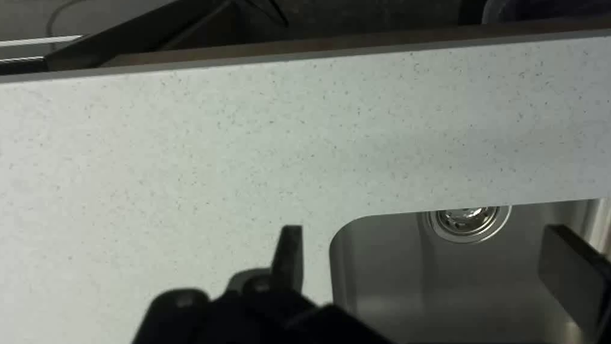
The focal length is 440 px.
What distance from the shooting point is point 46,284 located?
0.47 m

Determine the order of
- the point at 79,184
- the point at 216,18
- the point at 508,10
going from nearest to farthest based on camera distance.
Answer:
the point at 79,184
the point at 508,10
the point at 216,18

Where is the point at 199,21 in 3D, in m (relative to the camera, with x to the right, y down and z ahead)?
(-0.202, -0.289, 0.872)

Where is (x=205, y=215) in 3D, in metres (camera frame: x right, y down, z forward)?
(-0.094, 0.041, 0.426)

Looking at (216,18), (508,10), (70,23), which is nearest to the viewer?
(508,10)

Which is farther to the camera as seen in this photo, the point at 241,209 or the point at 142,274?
the point at 142,274

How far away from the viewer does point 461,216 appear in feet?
2.03

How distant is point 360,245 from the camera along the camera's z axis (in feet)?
2.05

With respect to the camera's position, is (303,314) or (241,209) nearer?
(303,314)

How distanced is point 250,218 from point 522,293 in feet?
1.53

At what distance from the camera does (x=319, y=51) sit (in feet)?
1.19

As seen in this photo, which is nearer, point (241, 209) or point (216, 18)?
point (241, 209)

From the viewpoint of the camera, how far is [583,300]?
12.6 cm

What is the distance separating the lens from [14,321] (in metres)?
0.49

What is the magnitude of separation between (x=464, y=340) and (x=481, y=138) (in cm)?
41.3

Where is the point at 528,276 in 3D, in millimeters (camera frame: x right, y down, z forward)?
(336, 157, 642)

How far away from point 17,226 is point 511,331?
650mm

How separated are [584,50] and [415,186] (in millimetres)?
175

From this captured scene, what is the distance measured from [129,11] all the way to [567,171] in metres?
1.03

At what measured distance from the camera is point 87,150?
0.40 meters

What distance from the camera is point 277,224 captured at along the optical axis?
428 millimetres

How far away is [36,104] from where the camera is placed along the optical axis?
378mm

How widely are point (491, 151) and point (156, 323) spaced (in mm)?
350
